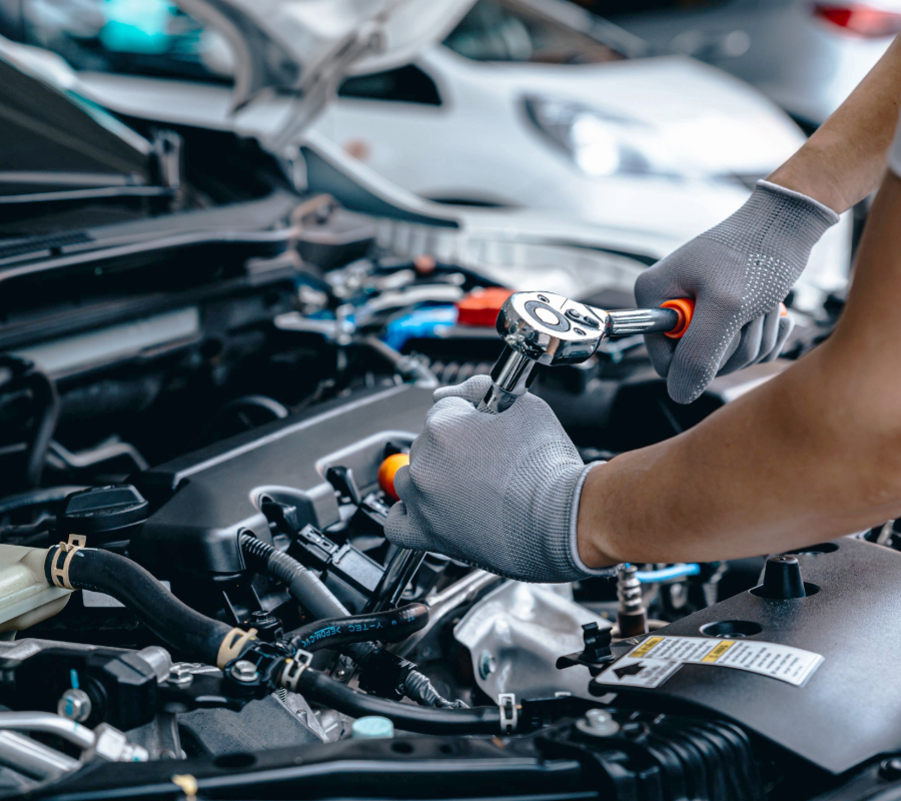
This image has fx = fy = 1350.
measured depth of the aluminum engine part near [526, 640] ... 113.4cm
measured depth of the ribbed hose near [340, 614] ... 100.7cm
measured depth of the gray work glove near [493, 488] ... 92.2cm
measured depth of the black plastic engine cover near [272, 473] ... 110.6cm
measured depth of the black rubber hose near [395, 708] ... 92.0cm
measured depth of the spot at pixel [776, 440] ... 79.8cm
